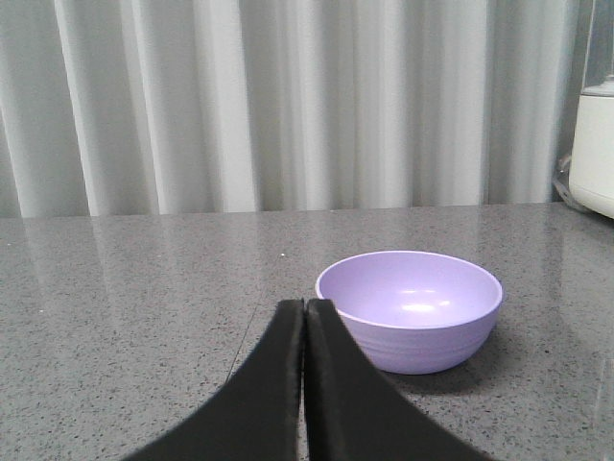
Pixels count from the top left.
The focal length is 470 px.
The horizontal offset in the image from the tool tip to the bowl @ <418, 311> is 9.4 cm right.
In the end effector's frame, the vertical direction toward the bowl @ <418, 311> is down.
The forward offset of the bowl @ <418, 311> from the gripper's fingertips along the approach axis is 23.3 cm.
